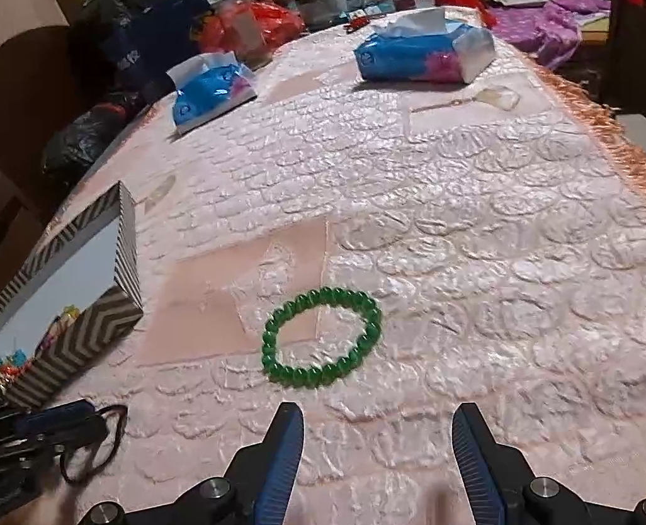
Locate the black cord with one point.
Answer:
(99, 447)

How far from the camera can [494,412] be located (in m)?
0.14

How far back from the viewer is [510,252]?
19.0cm

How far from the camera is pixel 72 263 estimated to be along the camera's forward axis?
1.325ft

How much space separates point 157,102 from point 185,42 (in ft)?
0.55

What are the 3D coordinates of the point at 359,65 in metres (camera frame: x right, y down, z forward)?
(0.037, -0.236, 0.419)

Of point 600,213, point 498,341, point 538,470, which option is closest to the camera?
point 538,470

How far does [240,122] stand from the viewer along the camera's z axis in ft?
1.60

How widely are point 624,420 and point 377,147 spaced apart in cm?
26.5

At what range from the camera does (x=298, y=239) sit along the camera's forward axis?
259 mm

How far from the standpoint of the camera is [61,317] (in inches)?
11.81

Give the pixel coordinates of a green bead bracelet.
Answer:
(322,337)

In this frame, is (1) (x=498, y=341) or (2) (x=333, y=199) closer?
(1) (x=498, y=341)

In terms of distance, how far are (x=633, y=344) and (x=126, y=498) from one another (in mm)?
272

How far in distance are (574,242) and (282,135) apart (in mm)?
310

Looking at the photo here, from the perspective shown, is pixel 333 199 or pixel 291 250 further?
pixel 333 199

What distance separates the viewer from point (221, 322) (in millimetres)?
232

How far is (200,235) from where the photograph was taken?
0.31m

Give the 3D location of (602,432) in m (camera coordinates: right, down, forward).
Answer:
(0.108, 0.064, 0.111)
